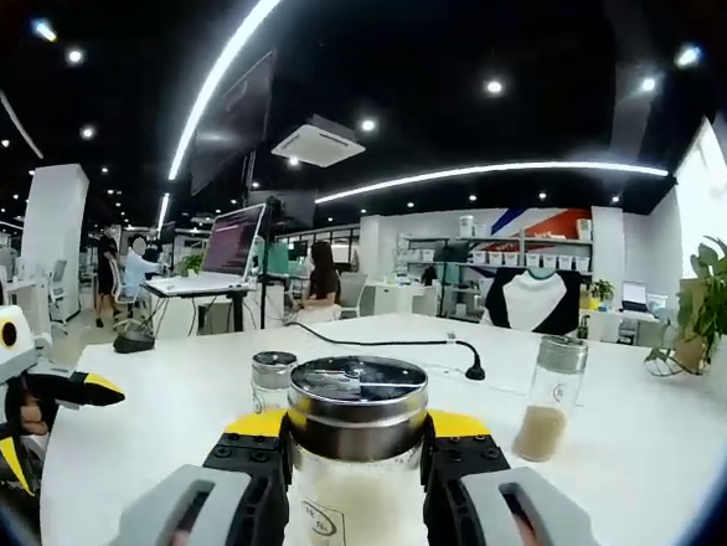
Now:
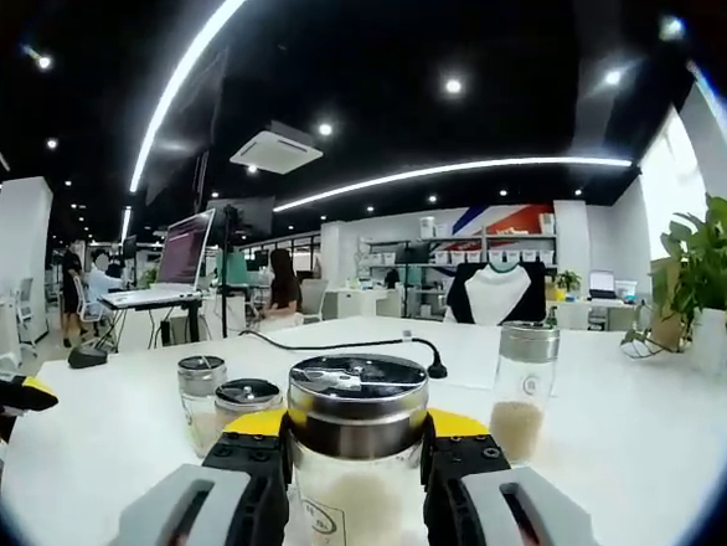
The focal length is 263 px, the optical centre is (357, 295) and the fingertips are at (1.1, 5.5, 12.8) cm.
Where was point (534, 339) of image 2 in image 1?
[567, 353]
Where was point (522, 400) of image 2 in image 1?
[551, 405]
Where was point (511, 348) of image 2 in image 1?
[547, 359]
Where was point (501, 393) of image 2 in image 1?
[534, 398]
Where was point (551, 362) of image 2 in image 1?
[579, 374]
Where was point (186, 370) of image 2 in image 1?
[261, 364]
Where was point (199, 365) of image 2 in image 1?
[273, 360]
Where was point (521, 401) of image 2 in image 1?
[550, 406]
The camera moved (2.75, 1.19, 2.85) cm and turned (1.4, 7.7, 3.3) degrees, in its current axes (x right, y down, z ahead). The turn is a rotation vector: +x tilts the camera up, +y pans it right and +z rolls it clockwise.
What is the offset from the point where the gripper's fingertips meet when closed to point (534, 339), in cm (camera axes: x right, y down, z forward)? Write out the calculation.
Same point in image 1: (567, 353)
Lens distortion: too large to triangulate
Depth ≈ 16.1 cm
Right of the camera ≈ 13.2 cm
Down from the camera ≈ 3.3 cm
From the fingertips = (right, down, depth) - fingertips = (13.2, 3.3, 16.1) - (1.1, 5.5, 12.8) = (12.1, -2.2, 3.3) cm
Between the fingers? no
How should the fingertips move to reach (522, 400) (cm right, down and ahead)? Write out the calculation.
Same point in image 1: (551, 405)
Lens distortion: too large to triangulate
Depth ≈ 16.6 cm
Right of the camera ≈ 13.1 cm
Down from the camera ≈ 8.4 cm
From the fingertips = (right, down, depth) - fingertips = (13.1, 8.4, 16.6) - (1.1, 5.5, 12.8) = (12.0, 2.9, 3.8) cm
Between the fingers? no
